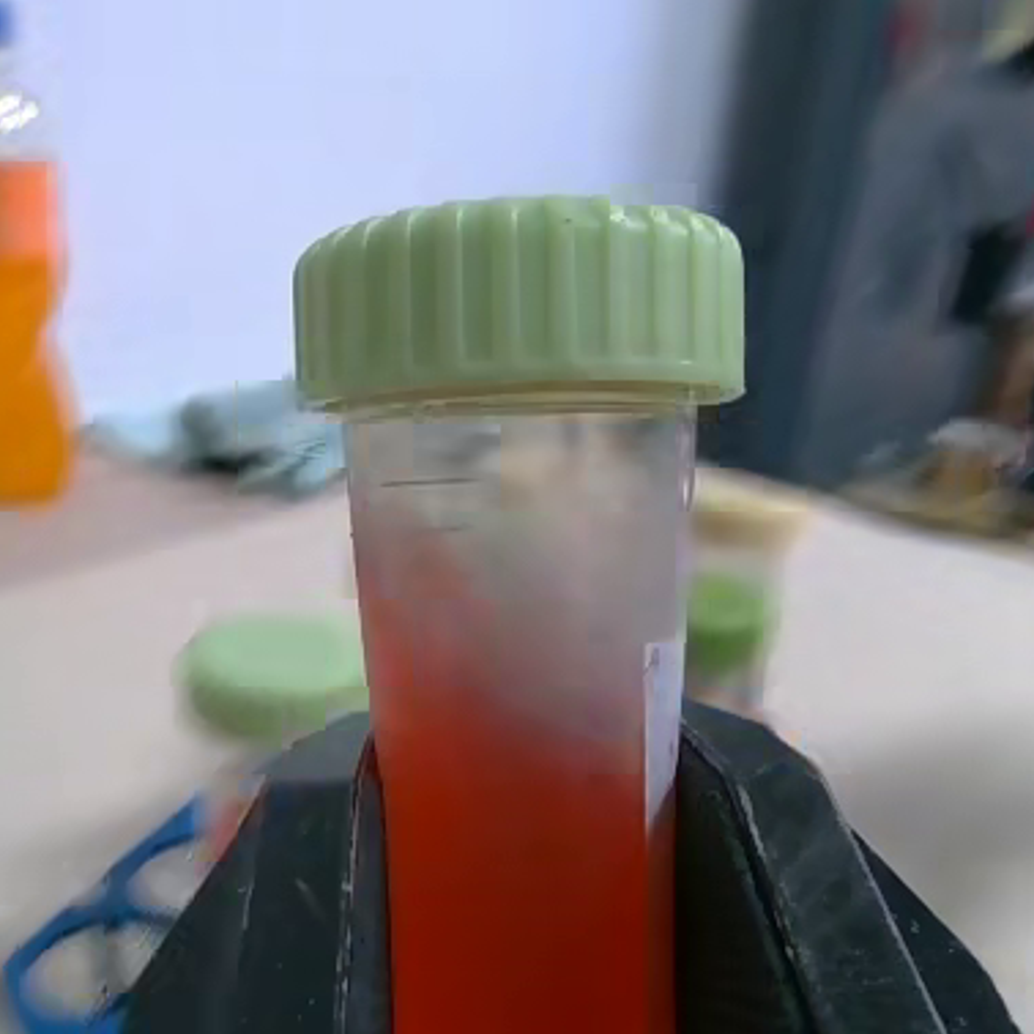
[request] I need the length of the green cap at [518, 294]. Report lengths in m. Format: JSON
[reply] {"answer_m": 0.03}
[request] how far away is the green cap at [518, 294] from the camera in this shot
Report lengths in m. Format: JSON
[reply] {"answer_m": 0.07}
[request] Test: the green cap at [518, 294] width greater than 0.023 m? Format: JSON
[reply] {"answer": false}
